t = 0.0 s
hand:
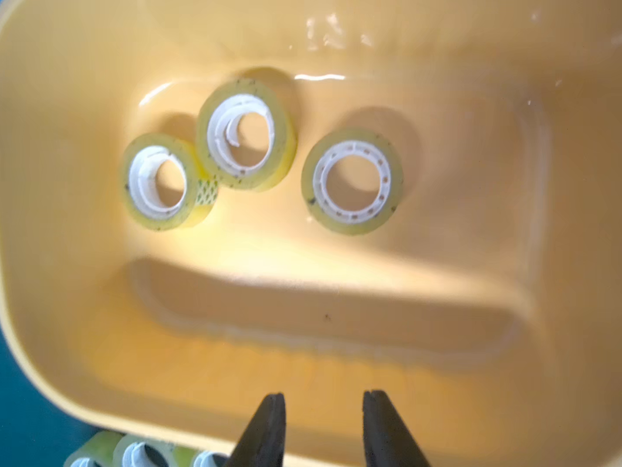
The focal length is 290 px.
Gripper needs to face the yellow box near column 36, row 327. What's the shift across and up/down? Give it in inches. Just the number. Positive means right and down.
(-4.8, -0.2)
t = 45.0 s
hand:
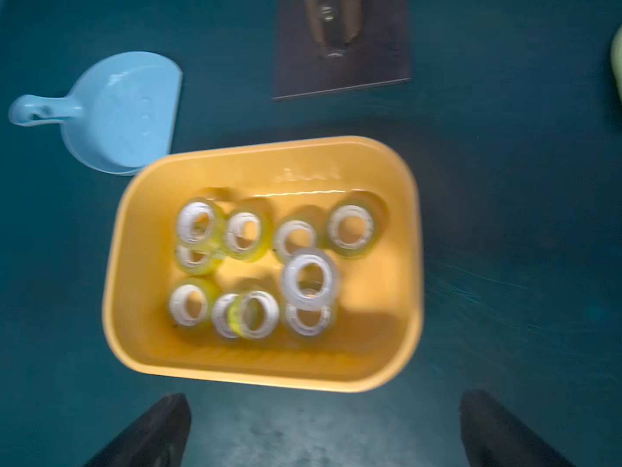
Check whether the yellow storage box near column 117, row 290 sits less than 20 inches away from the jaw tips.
Yes.
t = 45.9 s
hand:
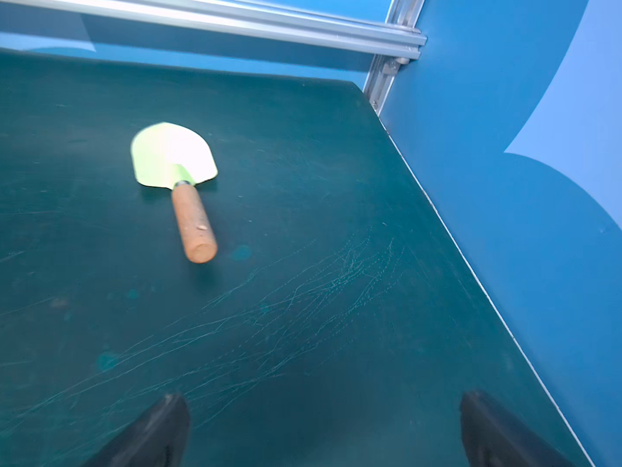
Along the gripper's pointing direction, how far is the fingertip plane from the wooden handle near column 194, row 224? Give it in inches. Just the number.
6.8
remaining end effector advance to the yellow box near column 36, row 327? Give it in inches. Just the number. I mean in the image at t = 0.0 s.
1.4
